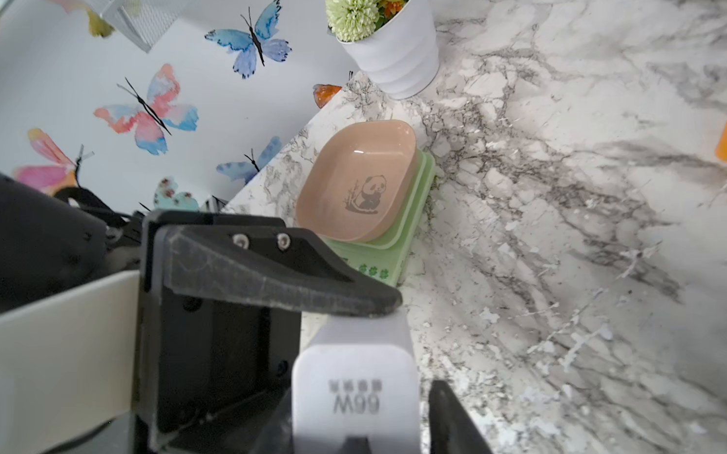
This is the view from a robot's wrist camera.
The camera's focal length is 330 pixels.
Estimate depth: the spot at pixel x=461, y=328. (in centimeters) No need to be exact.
30 centimeters
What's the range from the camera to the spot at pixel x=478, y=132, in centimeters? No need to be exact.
39 centimeters
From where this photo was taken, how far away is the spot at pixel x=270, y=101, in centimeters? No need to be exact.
63 centimeters
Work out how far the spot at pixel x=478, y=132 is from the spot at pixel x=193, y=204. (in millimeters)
576 millimeters
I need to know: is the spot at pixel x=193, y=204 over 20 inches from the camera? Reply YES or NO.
YES
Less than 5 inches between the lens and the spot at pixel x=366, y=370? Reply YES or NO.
YES
